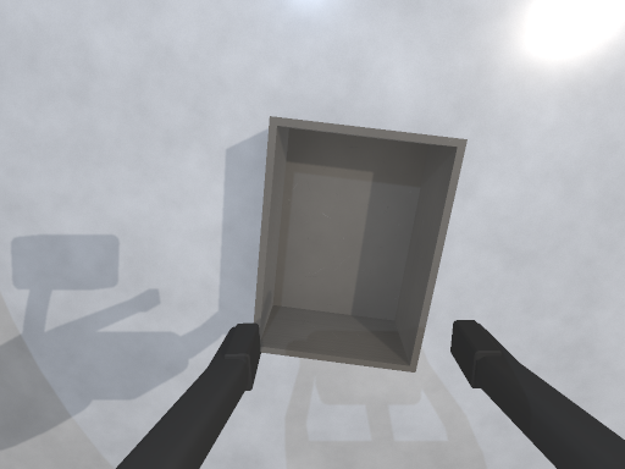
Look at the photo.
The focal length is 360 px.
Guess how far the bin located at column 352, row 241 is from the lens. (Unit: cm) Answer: roughly 28.9 cm
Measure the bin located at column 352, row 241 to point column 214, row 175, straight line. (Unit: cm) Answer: roughly 12.2 cm
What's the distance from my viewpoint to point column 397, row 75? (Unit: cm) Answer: roughly 25.8 cm
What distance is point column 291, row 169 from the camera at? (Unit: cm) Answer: roughly 27.7 cm
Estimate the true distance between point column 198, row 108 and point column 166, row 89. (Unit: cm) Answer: roughly 2.7 cm
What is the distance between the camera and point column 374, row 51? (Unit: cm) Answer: roughly 25.5 cm
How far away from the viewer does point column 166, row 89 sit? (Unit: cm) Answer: roughly 26.9 cm
